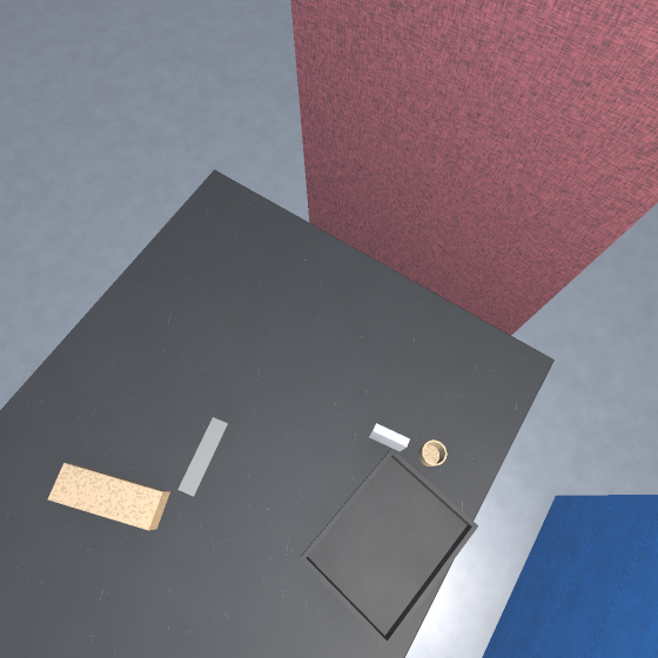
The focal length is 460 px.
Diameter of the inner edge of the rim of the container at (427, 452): 3 cm
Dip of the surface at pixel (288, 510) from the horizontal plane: 0 deg
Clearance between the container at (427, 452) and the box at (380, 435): 2 cm
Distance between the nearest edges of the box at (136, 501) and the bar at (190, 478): 1 cm
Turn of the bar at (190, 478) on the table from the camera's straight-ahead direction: 23 deg
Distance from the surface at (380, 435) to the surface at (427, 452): 9 cm
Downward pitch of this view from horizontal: 70 deg
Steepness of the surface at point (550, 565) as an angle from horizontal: 90 deg
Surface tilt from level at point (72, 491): 0 deg
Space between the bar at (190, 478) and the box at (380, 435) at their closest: 20 cm
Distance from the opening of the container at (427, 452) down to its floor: 3 cm
